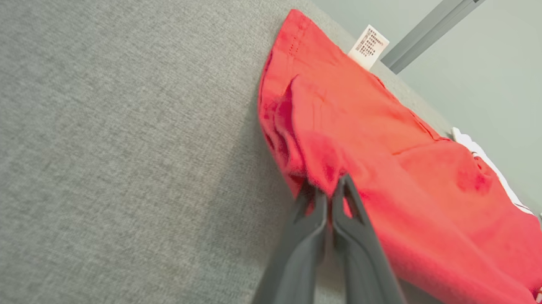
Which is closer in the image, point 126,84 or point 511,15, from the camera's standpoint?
point 126,84

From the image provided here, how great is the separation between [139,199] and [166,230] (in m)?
0.02

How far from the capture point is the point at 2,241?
3.92 inches

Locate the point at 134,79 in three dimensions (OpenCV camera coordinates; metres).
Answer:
(-0.061, -0.033, 0.149)

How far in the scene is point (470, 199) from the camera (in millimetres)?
254

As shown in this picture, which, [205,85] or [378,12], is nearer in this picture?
[205,85]

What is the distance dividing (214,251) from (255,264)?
0.02 metres

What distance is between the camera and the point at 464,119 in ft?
2.40

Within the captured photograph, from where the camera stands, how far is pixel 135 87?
14.7 cm

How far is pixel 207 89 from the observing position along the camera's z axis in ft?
0.55

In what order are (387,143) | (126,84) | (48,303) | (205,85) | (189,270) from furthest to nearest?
1. (387,143)
2. (205,85)
3. (126,84)
4. (189,270)
5. (48,303)

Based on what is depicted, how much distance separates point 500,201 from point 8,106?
38.8 centimetres

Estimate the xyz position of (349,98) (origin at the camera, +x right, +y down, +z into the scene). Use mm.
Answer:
(60, -41, 227)

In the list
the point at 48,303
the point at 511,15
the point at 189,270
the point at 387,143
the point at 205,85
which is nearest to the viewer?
the point at 48,303

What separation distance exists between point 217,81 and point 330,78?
95 mm

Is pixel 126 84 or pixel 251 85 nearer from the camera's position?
pixel 126 84

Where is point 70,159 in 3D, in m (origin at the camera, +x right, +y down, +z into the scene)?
(-0.072, 0.003, 0.119)

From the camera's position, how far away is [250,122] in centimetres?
17.1

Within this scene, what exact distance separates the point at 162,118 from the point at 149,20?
0.06 metres

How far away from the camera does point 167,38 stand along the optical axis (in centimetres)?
17.2

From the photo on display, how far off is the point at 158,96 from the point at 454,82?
2.396 ft

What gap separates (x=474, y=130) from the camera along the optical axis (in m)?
0.75

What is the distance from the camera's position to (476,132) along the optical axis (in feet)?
2.45
